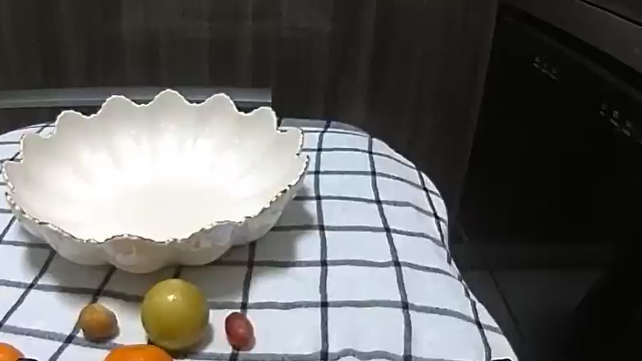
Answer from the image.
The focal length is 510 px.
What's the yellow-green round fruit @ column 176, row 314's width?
4.5 centimetres
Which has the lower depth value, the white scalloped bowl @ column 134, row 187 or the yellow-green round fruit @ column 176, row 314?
the yellow-green round fruit
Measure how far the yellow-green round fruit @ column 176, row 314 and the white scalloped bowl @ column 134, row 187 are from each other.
23.0 centimetres
